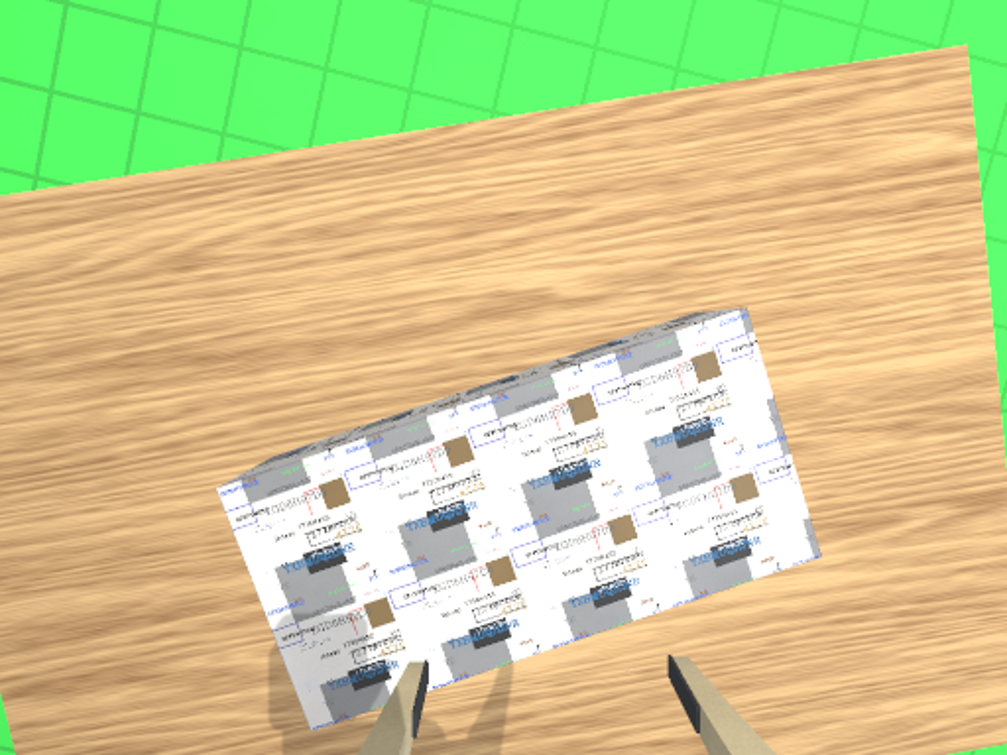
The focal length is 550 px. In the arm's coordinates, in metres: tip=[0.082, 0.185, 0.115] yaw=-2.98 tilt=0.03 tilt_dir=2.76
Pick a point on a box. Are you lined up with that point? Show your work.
Box: pixel (522, 514)
Going straight down, the gripper lands at: (521, 520)
Error right in the picture ~ -0.001 m
Error up in the picture ~ 0.003 m
Picture right, in the arm's axes = (cos(yaw), sin(yaw)) = (cos(-2.98), sin(-2.98)) = (-0.987, -0.161)
Picture up, in the arm's axes = (-sin(yaw), cos(yaw)) = (0.161, -0.987)
Move = error right * picture right + error up * picture up = -0.001 * (-0.987, -0.161) + 0.003 * (0.161, -0.987) = (0.001, -0.003) m
Goal = tip + move = (0.082, 0.185) + (0.001, -0.003) = (0.083, 0.182) m
Distance to move = sqrt(0.001**2 + (-0.003)**2) = 0.003 m
Lined up (within 0.02 m)? 0.003 < 0.02, so yes
